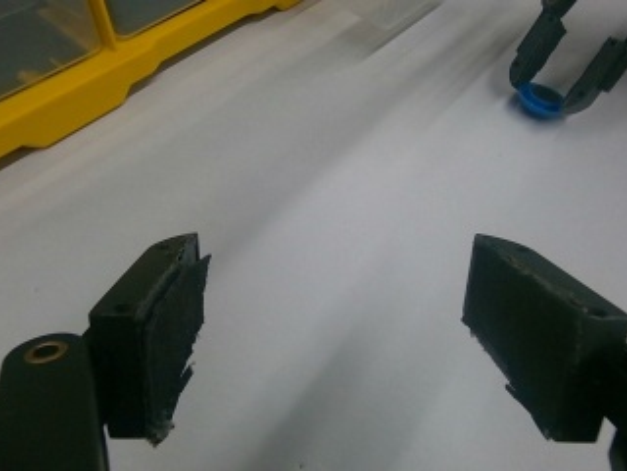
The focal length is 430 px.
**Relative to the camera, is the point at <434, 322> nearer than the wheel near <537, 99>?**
Yep.

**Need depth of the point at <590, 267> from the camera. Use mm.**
202

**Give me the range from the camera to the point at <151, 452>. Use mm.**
142

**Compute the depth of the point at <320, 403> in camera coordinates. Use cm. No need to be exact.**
16

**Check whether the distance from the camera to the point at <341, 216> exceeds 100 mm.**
Yep.

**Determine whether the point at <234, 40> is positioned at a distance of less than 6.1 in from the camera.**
Nope.

